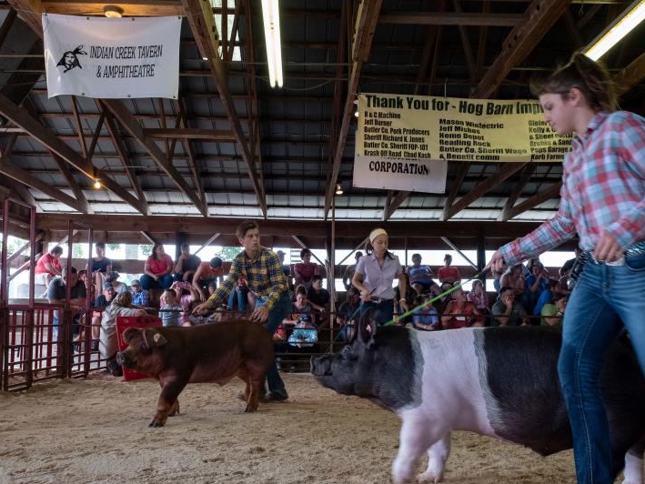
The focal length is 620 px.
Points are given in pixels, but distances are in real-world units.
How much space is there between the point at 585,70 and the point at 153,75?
4891 mm

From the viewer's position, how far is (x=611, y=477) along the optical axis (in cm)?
211

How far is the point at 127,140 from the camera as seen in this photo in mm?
15379

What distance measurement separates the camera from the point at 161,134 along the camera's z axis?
1182 centimetres

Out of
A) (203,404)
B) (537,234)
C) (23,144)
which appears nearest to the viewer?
(537,234)

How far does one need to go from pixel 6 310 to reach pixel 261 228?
1000cm

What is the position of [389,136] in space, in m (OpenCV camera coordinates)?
(0.84, -1.31, 7.76)

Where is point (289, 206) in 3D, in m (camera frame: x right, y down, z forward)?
(-0.91, -1.01, 17.72)

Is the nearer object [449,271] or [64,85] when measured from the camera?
[64,85]

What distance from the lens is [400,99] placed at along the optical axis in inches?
309

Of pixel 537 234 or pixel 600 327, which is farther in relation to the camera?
pixel 537 234

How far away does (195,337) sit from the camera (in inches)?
199

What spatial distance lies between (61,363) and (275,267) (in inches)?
164

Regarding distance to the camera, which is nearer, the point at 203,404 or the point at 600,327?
the point at 600,327

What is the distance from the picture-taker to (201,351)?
16.6 feet

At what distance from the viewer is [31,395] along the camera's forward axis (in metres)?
6.65

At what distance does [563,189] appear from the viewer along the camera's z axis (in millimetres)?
2344

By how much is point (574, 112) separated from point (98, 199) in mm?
16719

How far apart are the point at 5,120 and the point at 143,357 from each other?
10804mm

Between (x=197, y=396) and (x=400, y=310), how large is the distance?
251 cm

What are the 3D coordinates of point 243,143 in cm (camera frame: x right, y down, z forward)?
(-149, -187, 1205)

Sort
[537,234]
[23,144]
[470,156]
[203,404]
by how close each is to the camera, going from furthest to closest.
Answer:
[23,144] > [470,156] > [203,404] > [537,234]

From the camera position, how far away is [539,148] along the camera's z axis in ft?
24.9
